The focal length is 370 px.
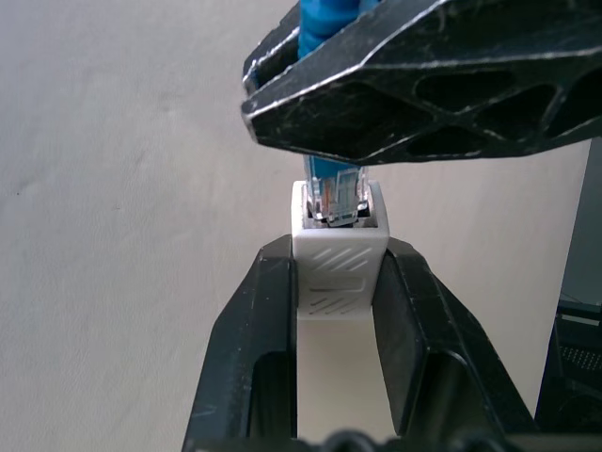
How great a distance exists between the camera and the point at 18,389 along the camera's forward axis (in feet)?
0.30

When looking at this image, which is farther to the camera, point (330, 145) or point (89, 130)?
point (89, 130)

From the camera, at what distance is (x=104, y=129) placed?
0.313 feet

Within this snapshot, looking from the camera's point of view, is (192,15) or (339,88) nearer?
(339,88)

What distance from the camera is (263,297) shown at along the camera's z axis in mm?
69

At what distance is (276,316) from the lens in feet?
0.21

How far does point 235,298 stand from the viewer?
2.77 inches

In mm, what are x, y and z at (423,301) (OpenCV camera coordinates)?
(22, 14, 67)

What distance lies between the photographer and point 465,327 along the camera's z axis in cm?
6.4

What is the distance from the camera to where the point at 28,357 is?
0.299 ft

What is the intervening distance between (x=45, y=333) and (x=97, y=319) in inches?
0.47

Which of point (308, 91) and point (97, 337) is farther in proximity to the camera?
point (97, 337)

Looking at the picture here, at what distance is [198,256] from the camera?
0.10 meters

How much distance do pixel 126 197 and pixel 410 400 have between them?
0.08 metres

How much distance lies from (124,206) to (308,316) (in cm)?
5.6

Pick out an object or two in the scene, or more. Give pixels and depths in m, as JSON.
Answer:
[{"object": "coupler", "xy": [339, 257], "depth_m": 0.083}]

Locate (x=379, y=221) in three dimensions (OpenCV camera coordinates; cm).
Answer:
(1.7, -0.1, 8.1)

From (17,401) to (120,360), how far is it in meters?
0.03
